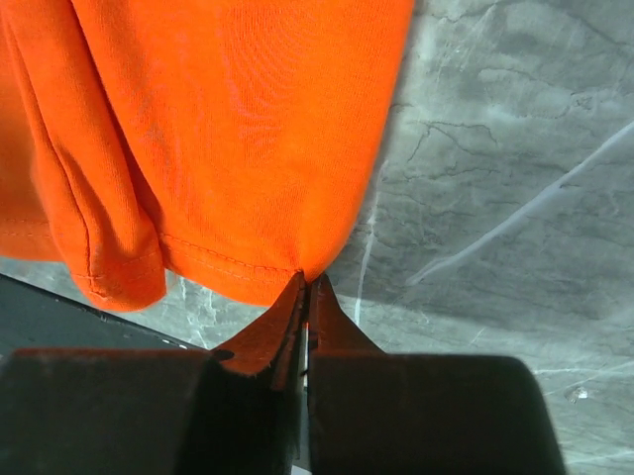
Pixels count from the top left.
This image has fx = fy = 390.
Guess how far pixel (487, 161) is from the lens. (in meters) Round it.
0.10 m from the camera.
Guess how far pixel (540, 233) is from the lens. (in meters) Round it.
0.11 m from the camera.
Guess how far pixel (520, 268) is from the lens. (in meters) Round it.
0.12 m from the camera.
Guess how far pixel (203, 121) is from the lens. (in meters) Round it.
0.12 m from the camera.
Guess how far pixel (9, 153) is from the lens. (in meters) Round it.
0.15 m from the camera.
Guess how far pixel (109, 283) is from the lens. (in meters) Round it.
0.15 m from the camera.
